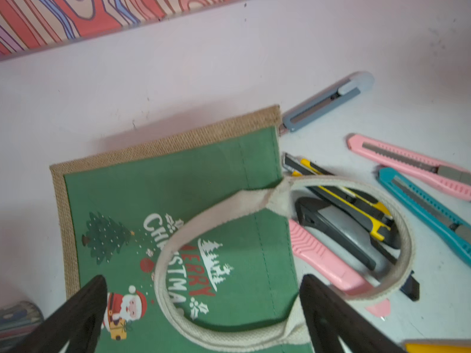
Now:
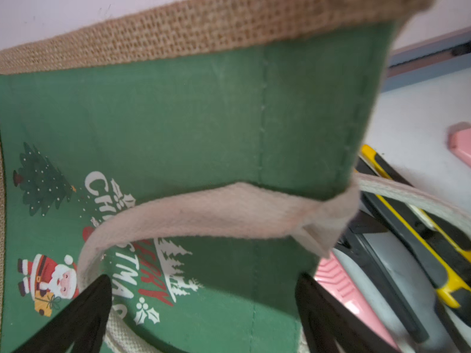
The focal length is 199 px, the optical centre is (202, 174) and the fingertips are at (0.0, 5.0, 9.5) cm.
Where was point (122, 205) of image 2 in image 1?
[174, 229]
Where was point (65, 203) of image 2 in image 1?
[124, 247]
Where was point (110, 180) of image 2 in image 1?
[164, 215]
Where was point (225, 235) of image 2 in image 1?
[239, 216]
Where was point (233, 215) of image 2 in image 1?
[240, 206]
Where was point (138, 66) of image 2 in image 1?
[182, 152]
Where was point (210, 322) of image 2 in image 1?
[244, 298]
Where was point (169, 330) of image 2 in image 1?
[217, 314]
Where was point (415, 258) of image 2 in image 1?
[351, 217]
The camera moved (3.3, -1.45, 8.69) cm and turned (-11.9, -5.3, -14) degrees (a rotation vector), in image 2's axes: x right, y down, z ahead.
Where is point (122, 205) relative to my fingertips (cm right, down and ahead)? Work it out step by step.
Match in image 1: (174, 229)
Lens distortion: small
With the camera's turn undone = (174, 229) rotated by (11.9, 5.3, 14) degrees = (186, 181)
Shift in x = 186 - 122 = 64 px
Pixels from centre = 186 - 202 = -16 px
Depth = (focal length * move right - pixels from centre * move ahead) / shift = (199 * 3.3 - (-16) * 8.69) / 64 = (656.7 - (-139.04)) / 64 = 795.74 / 64 = 12.4 cm
Right of the camera = (x - centre x) * depth / focal length = (122 - 202) * 12.4 / 199 = -5.0 cm
Down from the camera = (y - centre y) * depth / focal length = (205 - 174) * 12.4 / 199 = 1.9 cm
Offset = (right, down, depth) - fingertips = (-5.0, 1.9, 12.4) - (0.0, 5.0, 9.5) = (-5.0, -3.1, 2.9) cm
Between the fingers? no
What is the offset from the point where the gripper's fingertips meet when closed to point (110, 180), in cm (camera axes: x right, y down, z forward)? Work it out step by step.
Match in image 1: (164, 215)
Lens distortion: small
With the camera's turn undone = (164, 215) rotated by (11.9, 5.3, 14) degrees = (180, 165)
Shift in x = 180 - 110 = 70 px
Pixels from centre = 180 - 202 = -22 px
Depth = (focal length * move right - pixels from centre * move ahead) / shift = (199 * 3.3 - (-22) * 8.69) / 70 = (656.7 - (-191.18)) / 70 = 847.88 / 70 = 12.1 cm
Right of the camera = (x - centre x) * depth / focal length = (110 - 202) * 12.1 / 199 = -5.6 cm
Down from the camera = (y - centre y) * depth / focal length = (180 - 174) * 12.1 / 199 = 0.4 cm
Offset = (right, down, depth) - fingertips = (-5.6, 0.4, 12.1) - (0.0, 5.0, 9.5) = (-5.6, -4.6, 2.6) cm
Between the fingers? no
